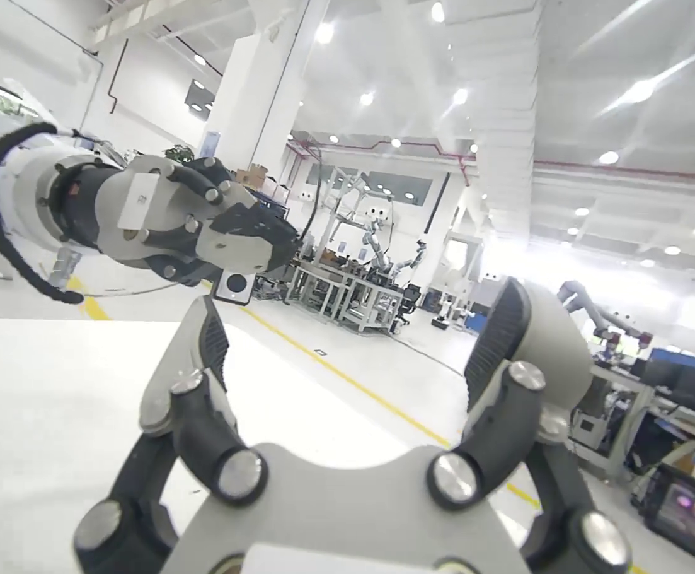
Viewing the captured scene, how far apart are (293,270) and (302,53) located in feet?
11.013

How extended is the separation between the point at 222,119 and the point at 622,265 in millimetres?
7961

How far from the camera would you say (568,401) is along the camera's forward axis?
7.6cm

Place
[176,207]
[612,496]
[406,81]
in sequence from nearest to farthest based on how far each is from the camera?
[176,207] → [612,496] → [406,81]

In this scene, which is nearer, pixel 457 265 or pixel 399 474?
pixel 399 474

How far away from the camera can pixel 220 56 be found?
599.8 cm

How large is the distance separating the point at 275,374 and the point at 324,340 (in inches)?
104.74

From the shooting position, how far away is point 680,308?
17.158 feet

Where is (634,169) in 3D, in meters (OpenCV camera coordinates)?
(4.974, -2.034, 4.755)

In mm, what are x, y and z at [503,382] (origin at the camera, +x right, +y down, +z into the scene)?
(40, 25, 73)

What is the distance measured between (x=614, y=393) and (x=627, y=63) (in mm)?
4123

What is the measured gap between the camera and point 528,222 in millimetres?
6648

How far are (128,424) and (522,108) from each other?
19.339 ft

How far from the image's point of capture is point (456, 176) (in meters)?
6.792

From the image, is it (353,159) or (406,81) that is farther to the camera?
(353,159)

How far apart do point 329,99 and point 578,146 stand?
4886mm

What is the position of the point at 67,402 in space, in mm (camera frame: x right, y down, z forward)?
(-382, 156, 393)

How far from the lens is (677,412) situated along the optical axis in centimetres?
236.5

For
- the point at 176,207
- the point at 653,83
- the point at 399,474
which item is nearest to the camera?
the point at 399,474

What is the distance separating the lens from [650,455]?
2346 mm

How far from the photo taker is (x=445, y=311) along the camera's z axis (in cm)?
690.2

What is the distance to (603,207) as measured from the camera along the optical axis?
5762 millimetres

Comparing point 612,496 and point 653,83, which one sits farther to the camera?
point 653,83
